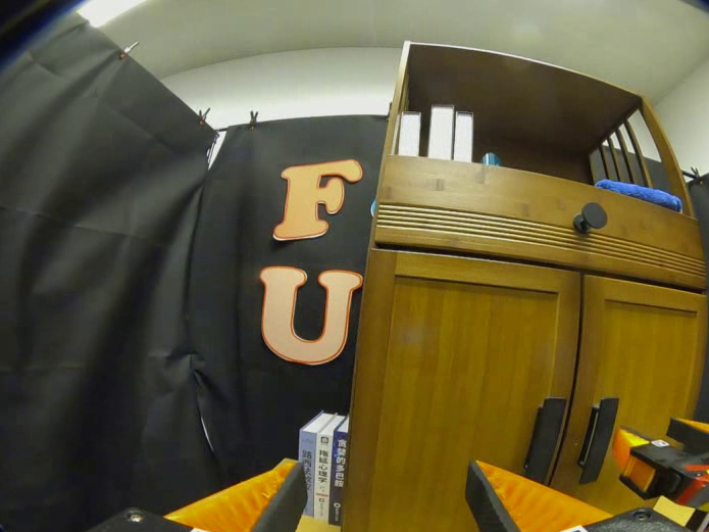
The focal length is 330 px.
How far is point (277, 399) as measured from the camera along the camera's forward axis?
0.901 m

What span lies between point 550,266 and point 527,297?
0.193 feet

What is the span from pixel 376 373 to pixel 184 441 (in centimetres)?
82.6

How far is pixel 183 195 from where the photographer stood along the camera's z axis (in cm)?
96.8

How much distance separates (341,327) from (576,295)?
0.650 metres

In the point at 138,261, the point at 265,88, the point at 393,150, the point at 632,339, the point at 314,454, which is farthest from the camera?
the point at 265,88

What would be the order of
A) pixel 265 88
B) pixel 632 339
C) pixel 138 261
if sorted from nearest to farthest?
pixel 632 339 < pixel 138 261 < pixel 265 88

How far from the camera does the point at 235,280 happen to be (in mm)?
1020

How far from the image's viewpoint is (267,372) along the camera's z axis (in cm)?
92.3

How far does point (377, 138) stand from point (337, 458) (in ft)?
3.441

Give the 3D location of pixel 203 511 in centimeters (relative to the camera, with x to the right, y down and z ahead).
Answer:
(-5.7, 9.2, 7.3)

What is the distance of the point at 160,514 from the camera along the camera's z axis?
566 mm

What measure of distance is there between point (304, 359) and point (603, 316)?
76.9cm

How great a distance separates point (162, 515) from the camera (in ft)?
1.865

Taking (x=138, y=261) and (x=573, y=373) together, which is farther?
(x=138, y=261)

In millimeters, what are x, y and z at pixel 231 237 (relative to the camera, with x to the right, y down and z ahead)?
(-414, -117, 1041)

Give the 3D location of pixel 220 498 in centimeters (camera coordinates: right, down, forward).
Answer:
(-5.4, 9.4, 8.5)

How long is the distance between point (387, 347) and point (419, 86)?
0.680 meters

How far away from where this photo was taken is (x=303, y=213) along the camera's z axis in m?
0.993

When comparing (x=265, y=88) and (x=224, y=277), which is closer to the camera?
(x=224, y=277)

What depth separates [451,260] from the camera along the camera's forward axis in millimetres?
363

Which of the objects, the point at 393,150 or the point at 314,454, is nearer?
the point at 393,150

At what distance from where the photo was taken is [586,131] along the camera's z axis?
63.7cm
